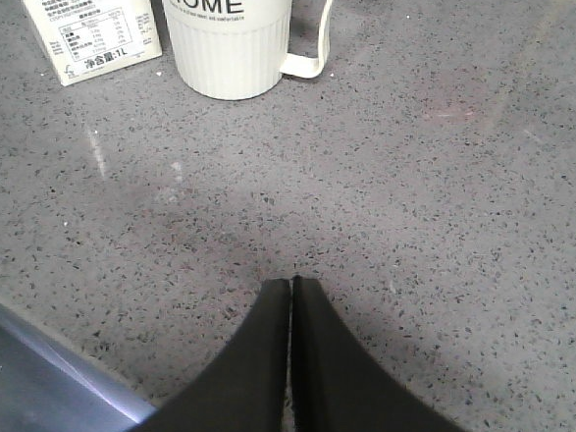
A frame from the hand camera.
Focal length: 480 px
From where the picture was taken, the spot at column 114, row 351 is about 224 millimeters away.
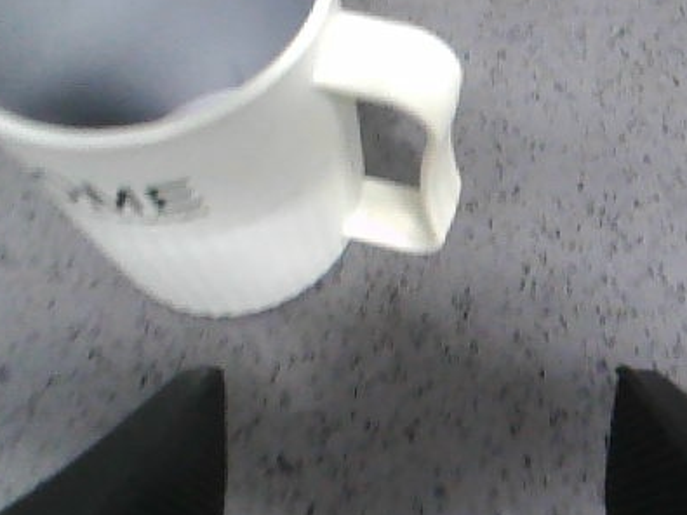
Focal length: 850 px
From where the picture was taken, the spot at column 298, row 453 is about 224 millimeters away.
